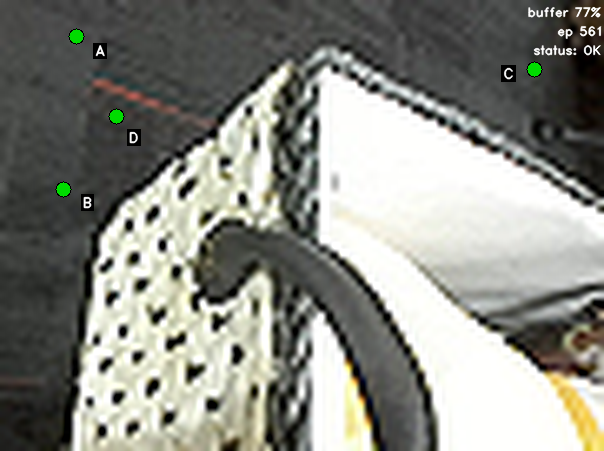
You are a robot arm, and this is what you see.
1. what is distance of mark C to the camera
176.3 cm.
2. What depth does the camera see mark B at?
82.1 cm.
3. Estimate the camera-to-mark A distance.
87.0 cm.
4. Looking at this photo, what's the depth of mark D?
89.3 cm.
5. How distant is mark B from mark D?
14.5 cm.
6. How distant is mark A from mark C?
134.8 cm.
